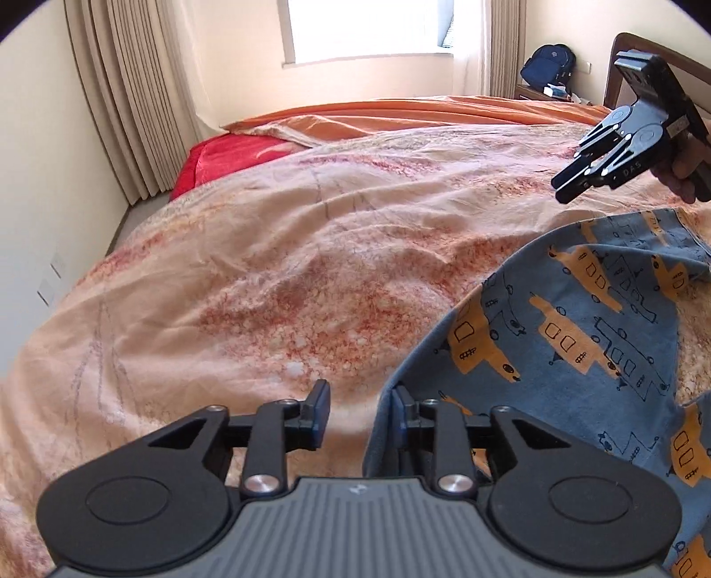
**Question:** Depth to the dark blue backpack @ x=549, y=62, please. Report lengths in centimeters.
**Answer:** It's about 150.3 centimeters away.

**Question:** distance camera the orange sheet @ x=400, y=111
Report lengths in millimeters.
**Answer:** I'd say 933 millimeters.

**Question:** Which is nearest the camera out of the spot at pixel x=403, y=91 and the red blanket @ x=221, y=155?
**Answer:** the red blanket @ x=221, y=155

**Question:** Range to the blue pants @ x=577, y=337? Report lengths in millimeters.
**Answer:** The camera is 223 millimeters from the blue pants @ x=577, y=337.

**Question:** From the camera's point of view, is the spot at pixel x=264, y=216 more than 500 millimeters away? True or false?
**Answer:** False.

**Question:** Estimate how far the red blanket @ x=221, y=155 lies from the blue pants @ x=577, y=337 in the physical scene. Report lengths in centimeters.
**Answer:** The distance is about 97.9 centimeters.

